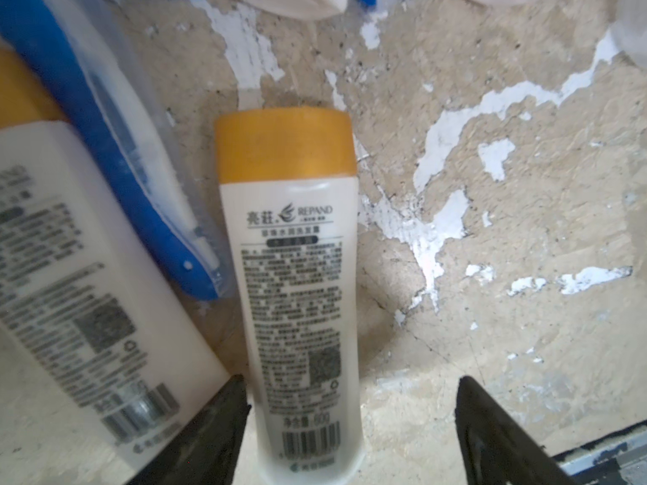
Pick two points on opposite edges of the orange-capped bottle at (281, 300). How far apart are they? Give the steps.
Physical size ≈ 3.5 cm
Edges: (241, 304), (355, 293)
Size in pixels = √((355 − 241)² + (304 − 293)²) = 115 px
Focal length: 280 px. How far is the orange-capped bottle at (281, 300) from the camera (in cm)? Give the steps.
Depth = focal length × physical size / size in pixels = 280 × 3.5 / 115 = 8.5 cm
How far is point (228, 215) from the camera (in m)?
0.084
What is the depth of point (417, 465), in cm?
13.7
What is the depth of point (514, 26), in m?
0.107
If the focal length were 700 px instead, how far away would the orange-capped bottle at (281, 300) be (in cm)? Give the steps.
Depth = focal length × physical size / size in pixels = 700 × 3.5 / 115 = 21.3 cm
